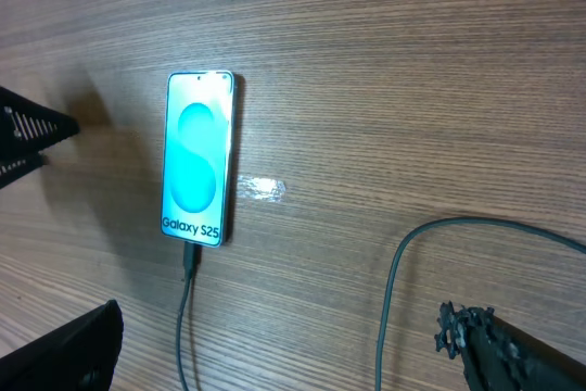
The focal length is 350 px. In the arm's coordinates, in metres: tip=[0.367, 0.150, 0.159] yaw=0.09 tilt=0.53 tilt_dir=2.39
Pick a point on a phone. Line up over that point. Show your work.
Phone: pixel (200, 113)
Going straight down, the gripper lands at: (378, 233)
Gap right in the image: about -0.148 m
Gap up in the image: about 0.094 m
Image right, in the arm's axes = (cos(yaw), sin(yaw)) = (cos(0.09), sin(0.09)) = (0.996, 0.090)
Image up, in the arm's axes = (-sin(yaw), cos(yaw)) = (-0.090, 0.996)
Move = gap right * image right + gap up * image up = -0.148 * (0.996, 0.090) + 0.094 * (-0.090, 0.996) = (-0.156, 0.080) m
Goal = tip + move = (0.367, 0.150) + (-0.156, 0.080) = (0.211, 0.230) m
Distance to move = sqrt((-0.156)^2 + 0.080^2) = 0.175 m
Already lined up (within 0.02 m)? 0.175 >= 0.02, so no
